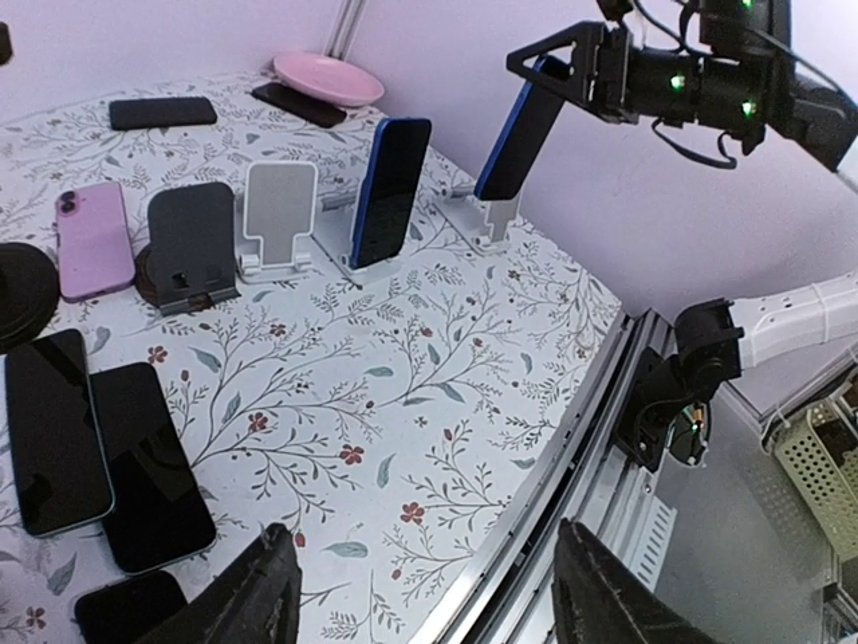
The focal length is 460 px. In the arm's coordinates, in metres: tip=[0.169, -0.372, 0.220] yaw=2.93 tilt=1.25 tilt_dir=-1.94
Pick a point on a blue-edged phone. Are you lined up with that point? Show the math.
Blue-edged phone: at (400, 144)
Going straight down, the gripper lands at: (284, 616)
Offset right in the image ~ 0.007 m
Offset up in the image ~ 0.341 m
Image right, in the arm's axes = (cos(yaw), sin(yaw)) = (cos(2.93), sin(2.93)) = (-0.978, 0.210)
Image up, in the arm's axes = (-sin(yaw), cos(yaw)) = (-0.210, -0.978)
Move = offset right * image right + offset up * image up = 0.007 * (-0.978, 0.210) + 0.341 * (-0.210, -0.978) = (-0.078, -0.332) m
Target = tip + move = (0.169, -0.372) + (-0.078, -0.332) = (0.091, -0.704) m
Distance to move = sqrt((-0.078)**2 + (-0.332)**2) = 0.341 m
Lined up (within 0.02 m)? 0.341 >= 0.02, so no
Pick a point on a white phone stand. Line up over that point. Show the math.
White phone stand: at (275, 248)
Going straight down, the gripper lands at: (284, 616)
Offset right in the image ~ -0.065 m
Offset up in the image ~ 0.284 m
Image right, in the arm's axes = (cos(yaw), sin(yaw)) = (cos(2.93), sin(2.93)) = (-0.978, 0.210)
Image up, in the arm's axes = (-sin(yaw), cos(yaw)) = (-0.210, -0.978)
Move = offset right * image right + offset up * image up = -0.065 * (-0.978, 0.210) + 0.284 * (-0.210, -0.978) = (0.004, -0.291) m
Target = tip + move = (0.169, -0.372) + (0.004, -0.291) = (0.173, -0.663) m
Distance to move = sqrt(0.004**2 + (-0.291)**2) = 0.291 m
Lined up to begin with (within 0.02 m)? 0.291 >= 0.02, so no
